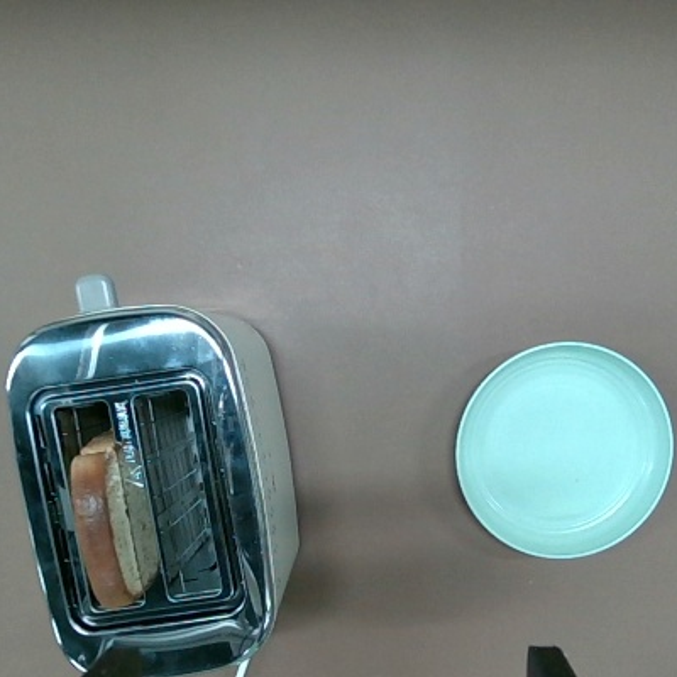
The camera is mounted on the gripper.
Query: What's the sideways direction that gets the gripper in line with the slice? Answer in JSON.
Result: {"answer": "left"}
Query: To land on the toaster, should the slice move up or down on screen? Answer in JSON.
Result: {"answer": "up"}
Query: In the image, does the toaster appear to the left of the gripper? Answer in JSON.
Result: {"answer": true}
